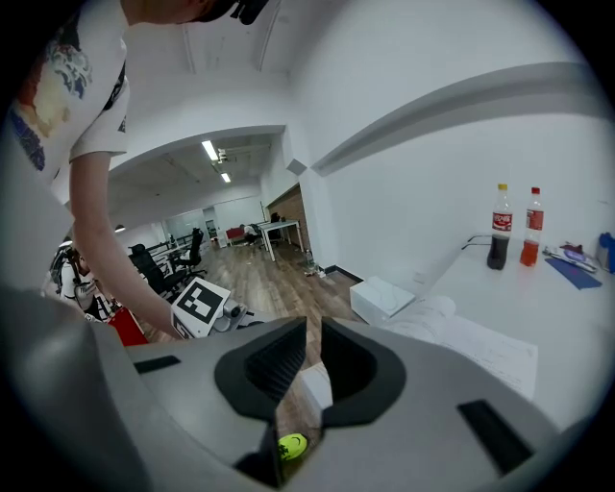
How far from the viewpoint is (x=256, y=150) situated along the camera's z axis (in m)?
3.429

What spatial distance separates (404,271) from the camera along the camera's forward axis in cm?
105.2

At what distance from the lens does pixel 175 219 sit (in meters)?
4.652

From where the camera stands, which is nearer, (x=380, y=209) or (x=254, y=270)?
(x=380, y=209)

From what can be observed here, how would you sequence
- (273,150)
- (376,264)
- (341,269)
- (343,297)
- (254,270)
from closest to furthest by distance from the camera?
1. (376,264)
2. (343,297)
3. (341,269)
4. (254,270)
5. (273,150)

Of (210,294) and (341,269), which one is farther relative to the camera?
(341,269)

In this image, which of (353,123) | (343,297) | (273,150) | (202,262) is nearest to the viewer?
(353,123)

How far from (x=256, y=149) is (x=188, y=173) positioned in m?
3.266

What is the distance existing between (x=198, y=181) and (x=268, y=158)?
3.249 meters

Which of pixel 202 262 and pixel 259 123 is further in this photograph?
pixel 202 262

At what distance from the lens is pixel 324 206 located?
1.888 metres

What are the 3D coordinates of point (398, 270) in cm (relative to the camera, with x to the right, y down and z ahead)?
(75.4, 20.8, 110.8)

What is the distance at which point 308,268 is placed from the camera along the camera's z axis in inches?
93.13

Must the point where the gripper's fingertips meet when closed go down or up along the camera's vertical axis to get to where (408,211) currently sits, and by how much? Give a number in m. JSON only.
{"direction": "up", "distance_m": 0.294}

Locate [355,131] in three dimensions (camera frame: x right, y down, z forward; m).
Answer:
(0.354, -0.884, 0.921)

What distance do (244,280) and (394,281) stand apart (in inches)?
89.44

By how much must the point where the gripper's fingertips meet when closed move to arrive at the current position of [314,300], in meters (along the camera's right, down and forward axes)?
(0.070, 0.557, 1.461)

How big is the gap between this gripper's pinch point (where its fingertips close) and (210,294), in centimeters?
16.2

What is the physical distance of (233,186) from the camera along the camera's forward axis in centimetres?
506.0

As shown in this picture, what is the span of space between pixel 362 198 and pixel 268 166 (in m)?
3.807

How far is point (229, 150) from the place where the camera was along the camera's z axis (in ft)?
9.549

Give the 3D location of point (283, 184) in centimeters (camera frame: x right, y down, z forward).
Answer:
(-56.9, -140.1, 311.3)

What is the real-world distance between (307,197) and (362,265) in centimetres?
118.8

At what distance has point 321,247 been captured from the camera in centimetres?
199.5

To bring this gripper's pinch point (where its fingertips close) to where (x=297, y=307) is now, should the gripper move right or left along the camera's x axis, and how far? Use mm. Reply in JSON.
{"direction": "left", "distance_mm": 119}

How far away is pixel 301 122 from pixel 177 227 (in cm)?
621.7

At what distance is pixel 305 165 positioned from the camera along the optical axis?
1730 mm
